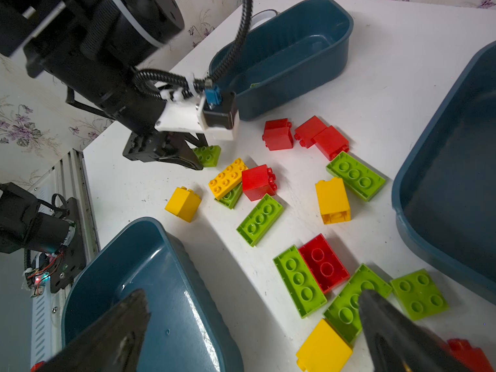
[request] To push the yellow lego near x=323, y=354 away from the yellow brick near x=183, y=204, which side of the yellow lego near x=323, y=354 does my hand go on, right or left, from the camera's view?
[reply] left
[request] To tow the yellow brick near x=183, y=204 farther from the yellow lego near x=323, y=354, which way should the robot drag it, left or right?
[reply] left
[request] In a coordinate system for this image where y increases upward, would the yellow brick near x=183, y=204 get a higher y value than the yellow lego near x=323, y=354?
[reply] yes
